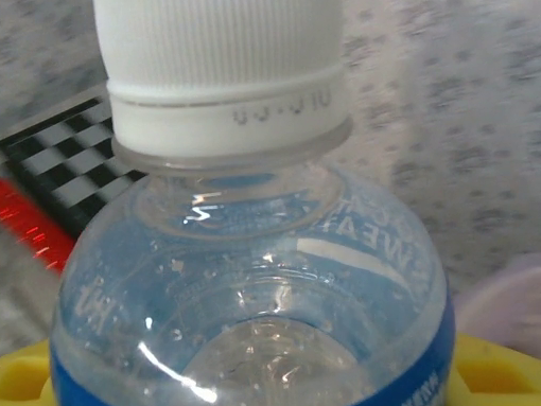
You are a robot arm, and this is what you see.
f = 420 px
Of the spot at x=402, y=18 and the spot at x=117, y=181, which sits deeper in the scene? spot at x=117, y=181
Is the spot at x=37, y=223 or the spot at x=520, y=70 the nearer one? spot at x=520, y=70
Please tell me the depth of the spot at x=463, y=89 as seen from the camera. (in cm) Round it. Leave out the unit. 45
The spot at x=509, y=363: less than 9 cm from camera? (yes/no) yes
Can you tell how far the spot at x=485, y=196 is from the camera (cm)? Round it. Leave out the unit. 51
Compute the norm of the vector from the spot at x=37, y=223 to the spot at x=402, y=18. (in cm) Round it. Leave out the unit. 50
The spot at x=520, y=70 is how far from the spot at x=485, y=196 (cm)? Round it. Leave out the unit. 16
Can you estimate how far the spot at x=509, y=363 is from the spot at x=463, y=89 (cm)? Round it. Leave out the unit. 44
